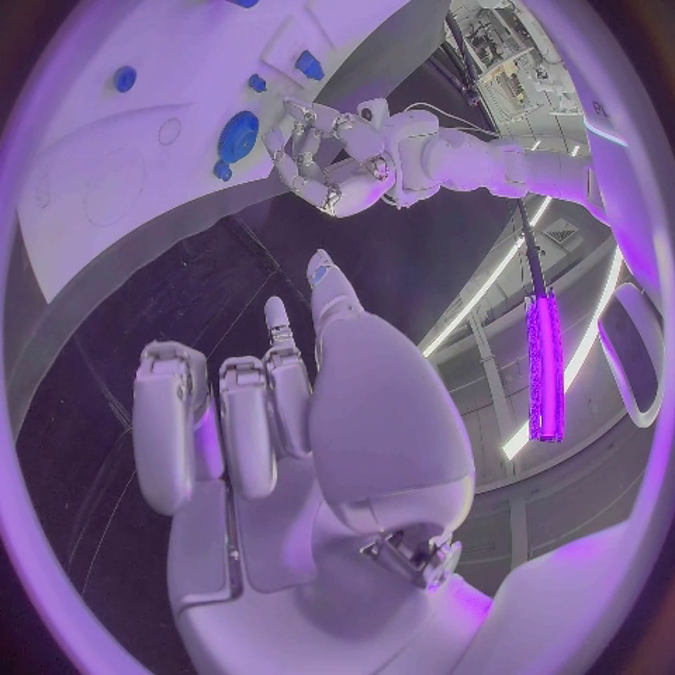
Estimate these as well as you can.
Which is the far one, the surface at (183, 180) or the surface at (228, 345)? The surface at (228, 345)
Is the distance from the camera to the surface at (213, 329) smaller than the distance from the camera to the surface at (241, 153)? No
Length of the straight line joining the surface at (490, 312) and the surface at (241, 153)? 362.6 cm
